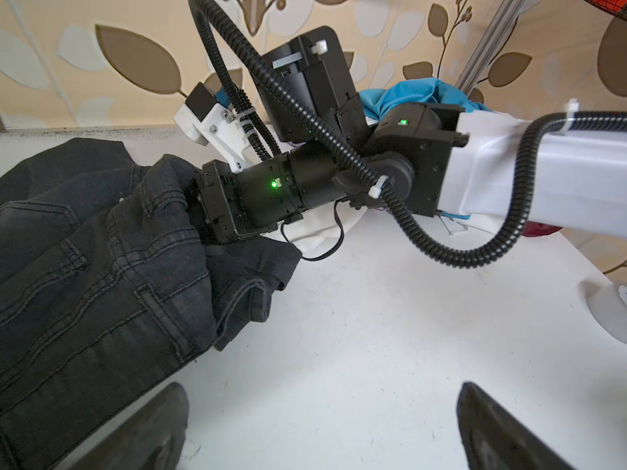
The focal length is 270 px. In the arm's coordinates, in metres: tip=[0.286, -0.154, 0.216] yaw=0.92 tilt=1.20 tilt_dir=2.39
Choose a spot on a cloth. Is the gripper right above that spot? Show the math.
Cloth: pixel (87, 290)
Where the gripper would land: (261, 461)
Error right in the picture ≈ -0.149 m
Error up in the picture ≈ 0.085 m
Picture right, in the arm's axes = (cos(yaw), sin(yaw)) = (cos(0.92), sin(0.92)) = (0.606, 0.796)
Picture up, in the arm's axes = (-sin(yaw), cos(yaw)) = (-0.796, 0.606)
Move = error right · picture right + error up · picture up = -0.149 · (0.606, 0.796) + 0.085 · (-0.796, 0.606) = (-0.158, -0.067) m
Target = tip + move = (0.286, -0.154) + (-0.158, -0.067) = (0.128, -0.221) m
Distance to move = √((-0.158)² + (-0.067)²) = 0.172 m
Lined up (within 0.02 m)? 0.172 ≥ 0.02, so no
